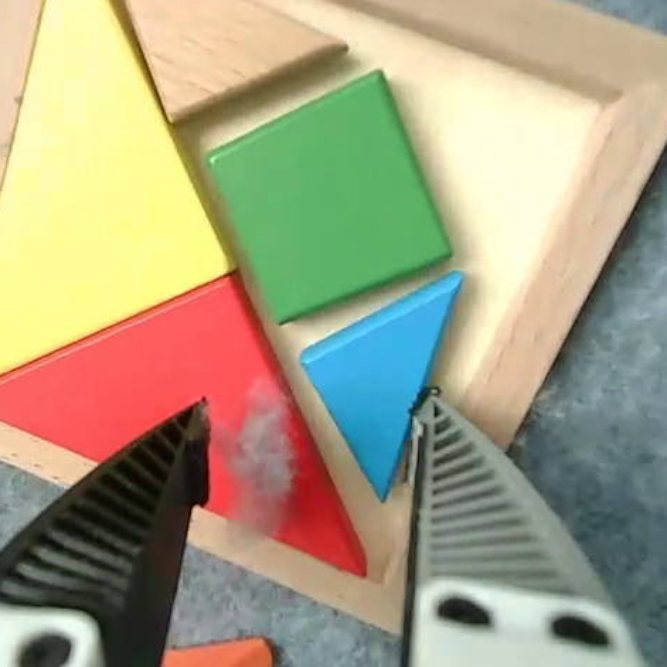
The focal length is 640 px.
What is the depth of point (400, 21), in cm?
11.4
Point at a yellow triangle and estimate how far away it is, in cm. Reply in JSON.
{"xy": [101, 234], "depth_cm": 12.7}
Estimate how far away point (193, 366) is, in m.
0.13
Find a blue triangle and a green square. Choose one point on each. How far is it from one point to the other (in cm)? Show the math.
Blue triangle: at (368, 370), depth ≈ 12.4 cm
Green square: at (334, 217), depth ≈ 11.8 cm
Offset in the image plane ≈ 3.0 cm
Depth offset = 12.4 − 11.8 = 0.6 cm
Distance = √(offset in the image plane² + depth offset²) = √(3.0² + 0.6²) = 3.1 cm
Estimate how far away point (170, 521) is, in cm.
10.6
